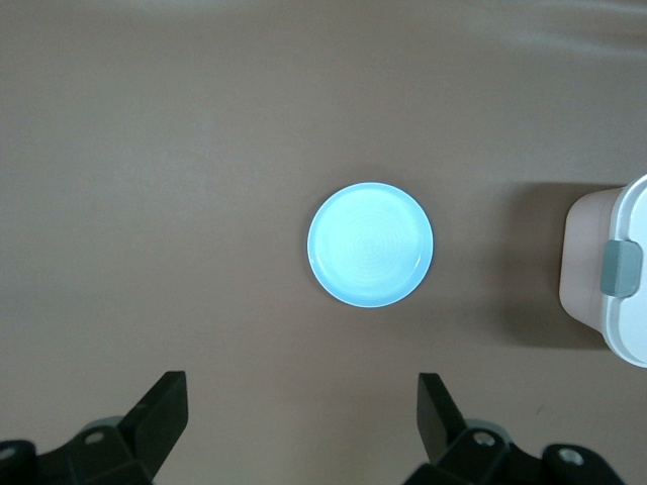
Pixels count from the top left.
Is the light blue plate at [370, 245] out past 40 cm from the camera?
yes
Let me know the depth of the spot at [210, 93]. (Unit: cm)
approx. 57.8 cm
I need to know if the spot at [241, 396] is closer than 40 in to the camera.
yes
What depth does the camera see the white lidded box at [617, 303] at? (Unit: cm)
approx. 45.6 cm
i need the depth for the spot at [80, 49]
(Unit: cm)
approx. 56.9 cm
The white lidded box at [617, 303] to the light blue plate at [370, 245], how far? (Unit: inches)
approx. 12.4 in
